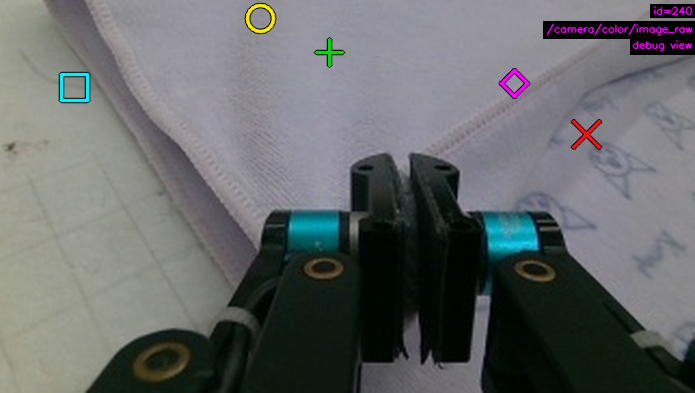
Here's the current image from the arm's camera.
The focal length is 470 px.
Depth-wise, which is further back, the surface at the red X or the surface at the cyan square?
surface at the red X
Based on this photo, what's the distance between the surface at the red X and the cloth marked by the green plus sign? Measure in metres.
0.121
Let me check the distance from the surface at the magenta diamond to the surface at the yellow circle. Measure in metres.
0.122
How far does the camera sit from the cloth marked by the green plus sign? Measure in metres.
0.207
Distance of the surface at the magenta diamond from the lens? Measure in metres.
0.215
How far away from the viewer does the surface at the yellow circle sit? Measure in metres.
0.212
